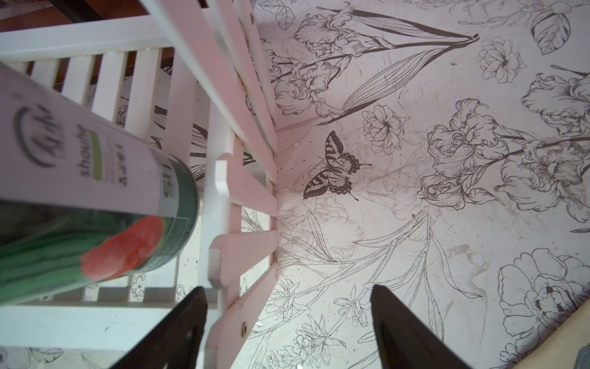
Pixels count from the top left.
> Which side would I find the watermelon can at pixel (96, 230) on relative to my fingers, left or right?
Left, that's it.
